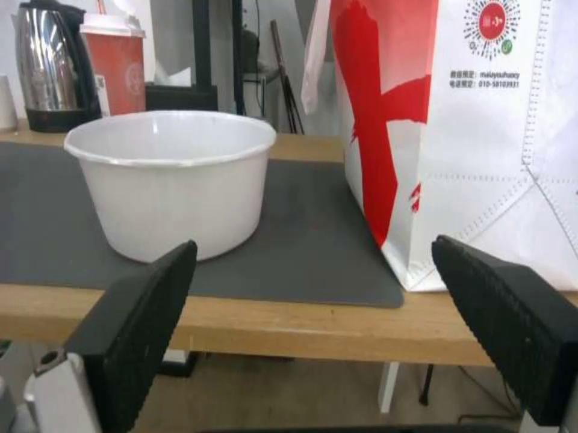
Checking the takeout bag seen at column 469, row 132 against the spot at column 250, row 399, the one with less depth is the takeout bag seen at column 469, row 132.
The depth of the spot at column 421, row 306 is 0.28 m.
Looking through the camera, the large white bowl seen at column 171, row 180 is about 0.27 m away.
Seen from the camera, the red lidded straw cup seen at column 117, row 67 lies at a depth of 0.45 m.
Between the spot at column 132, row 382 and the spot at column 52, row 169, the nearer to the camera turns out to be the spot at column 132, row 382.
